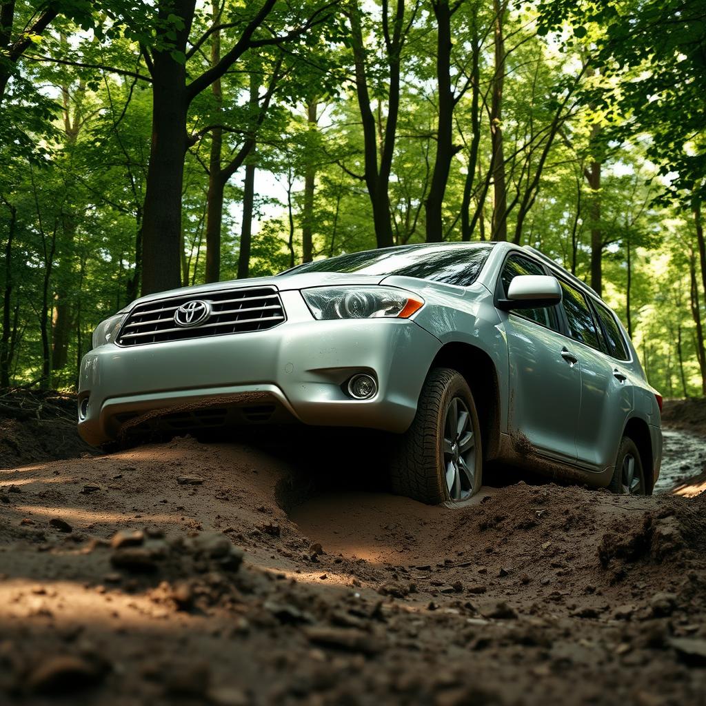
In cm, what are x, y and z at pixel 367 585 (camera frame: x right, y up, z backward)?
(6, -88, -300)

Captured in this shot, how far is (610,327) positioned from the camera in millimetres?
7719

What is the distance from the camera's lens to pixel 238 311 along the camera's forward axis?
4555mm

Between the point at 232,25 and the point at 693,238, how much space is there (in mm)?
22982

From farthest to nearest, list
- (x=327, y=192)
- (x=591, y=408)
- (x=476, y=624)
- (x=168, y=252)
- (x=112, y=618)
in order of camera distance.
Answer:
(x=327, y=192) > (x=168, y=252) > (x=591, y=408) > (x=476, y=624) > (x=112, y=618)

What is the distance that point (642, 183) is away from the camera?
30969 millimetres

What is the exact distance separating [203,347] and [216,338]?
3.8 inches

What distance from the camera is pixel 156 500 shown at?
377 cm

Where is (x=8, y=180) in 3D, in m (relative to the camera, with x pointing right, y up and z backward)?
(-6.74, 3.37, -15.55)

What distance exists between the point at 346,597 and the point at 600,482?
4.69 metres

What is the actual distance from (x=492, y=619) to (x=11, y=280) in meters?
15.0

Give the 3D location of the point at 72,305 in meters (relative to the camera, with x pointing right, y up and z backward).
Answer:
(-7.02, 1.20, -19.84)

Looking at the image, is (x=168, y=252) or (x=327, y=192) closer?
(x=168, y=252)

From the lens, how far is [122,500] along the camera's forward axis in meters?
3.77

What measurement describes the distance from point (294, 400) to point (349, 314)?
1.86 ft

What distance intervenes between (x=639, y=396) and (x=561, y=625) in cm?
539

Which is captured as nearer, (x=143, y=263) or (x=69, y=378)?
(x=143, y=263)

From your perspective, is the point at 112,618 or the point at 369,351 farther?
the point at 369,351

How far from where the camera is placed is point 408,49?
18938mm

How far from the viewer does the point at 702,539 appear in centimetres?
344

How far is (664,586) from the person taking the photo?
2.98m

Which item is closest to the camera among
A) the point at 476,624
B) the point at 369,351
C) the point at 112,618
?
the point at 112,618

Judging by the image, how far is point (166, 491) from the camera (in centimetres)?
394
